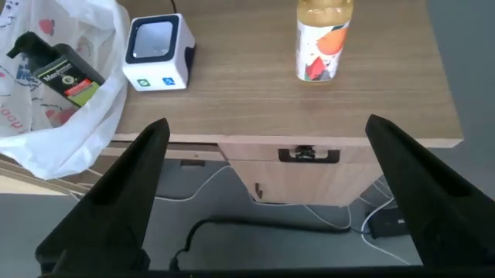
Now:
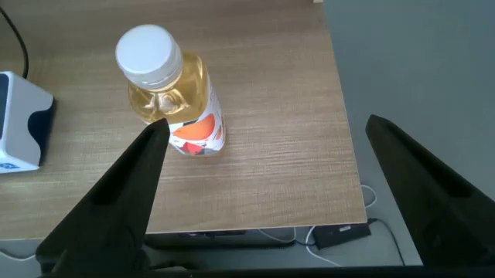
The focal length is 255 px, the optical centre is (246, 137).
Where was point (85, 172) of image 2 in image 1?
[219, 93]
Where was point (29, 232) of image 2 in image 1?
[179, 130]
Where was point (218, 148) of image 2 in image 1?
[332, 75]
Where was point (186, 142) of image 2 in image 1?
[318, 57]
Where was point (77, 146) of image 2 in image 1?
[213, 75]
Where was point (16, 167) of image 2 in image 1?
[173, 83]
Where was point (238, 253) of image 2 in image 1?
[292, 232]
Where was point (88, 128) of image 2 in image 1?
[221, 63]
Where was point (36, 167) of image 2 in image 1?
[185, 86]
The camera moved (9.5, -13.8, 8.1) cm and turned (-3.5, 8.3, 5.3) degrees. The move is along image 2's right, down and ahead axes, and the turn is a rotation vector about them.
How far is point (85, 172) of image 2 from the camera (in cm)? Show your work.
In image 1: (219, 93)
Lens distortion: small
Corrected for the turn = (219, 93) rotated by (3.5, -8.3, -5.3) degrees = (175, 80)
Shift in y = 80 - 172 = -92 px
Pixels from centre = 80 - 137 = -57 px
Depth = (focal length * move down - pixels from centre * move ahead) / shift = (255 * (-13.8) - (-57) * 8.1) / (-92) = (-3519 - (-461.7)) / (-92) = -3057.3 / (-92) = 33.2 cm
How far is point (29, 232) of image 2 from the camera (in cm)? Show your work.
In image 1: (179, 130)
Lens distortion: small
Corrected for the turn = (179, 130) rotated by (3.5, -8.3, -5.3) degrees = (136, 122)
Shift in y = 122 - 232 = -110 px
Pixels from centre = 122 - 137 = -15 px
Depth = (focal length * move down - pixels from centre * move ahead) / shift = (255 * (-13.8) - (-15) * 8.1) / (-110) = (-3519 - (-121.5)) / (-110) = -3397.5 / (-110) = 30.9 cm
